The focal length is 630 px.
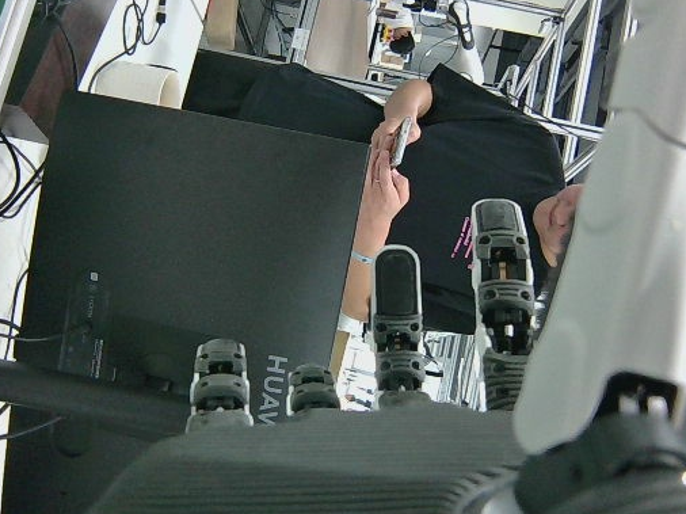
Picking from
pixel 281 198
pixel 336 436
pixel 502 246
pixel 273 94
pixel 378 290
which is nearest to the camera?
pixel 336 436

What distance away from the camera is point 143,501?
8.1 cm

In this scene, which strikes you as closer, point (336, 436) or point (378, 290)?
point (336, 436)

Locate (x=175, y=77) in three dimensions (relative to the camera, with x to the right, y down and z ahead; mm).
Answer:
(-248, -266, 934)

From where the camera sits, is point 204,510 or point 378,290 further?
point 378,290

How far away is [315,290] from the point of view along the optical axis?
1.983 ft

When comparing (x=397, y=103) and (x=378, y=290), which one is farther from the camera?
(x=397, y=103)

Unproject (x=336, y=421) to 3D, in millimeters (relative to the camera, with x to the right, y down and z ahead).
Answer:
(-1, 25, 98)

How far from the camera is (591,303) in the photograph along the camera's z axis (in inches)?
2.90

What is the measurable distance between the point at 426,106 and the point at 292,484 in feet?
4.256

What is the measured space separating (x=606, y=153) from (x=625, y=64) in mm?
12

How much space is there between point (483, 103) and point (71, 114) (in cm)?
92.2

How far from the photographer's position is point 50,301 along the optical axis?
637 mm

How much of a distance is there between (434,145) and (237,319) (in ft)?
2.545

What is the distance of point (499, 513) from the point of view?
0.071 meters

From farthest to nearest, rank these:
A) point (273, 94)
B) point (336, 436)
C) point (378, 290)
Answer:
1. point (273, 94)
2. point (378, 290)
3. point (336, 436)

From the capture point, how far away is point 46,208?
62.9cm

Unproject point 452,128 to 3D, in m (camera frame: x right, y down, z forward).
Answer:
(0.226, -0.267, 1.296)

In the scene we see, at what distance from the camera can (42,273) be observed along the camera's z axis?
0.636 metres

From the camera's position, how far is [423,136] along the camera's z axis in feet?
4.229

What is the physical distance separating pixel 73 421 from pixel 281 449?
25.12 inches

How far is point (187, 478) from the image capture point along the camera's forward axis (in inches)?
3.29

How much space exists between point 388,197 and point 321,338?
1.531 ft
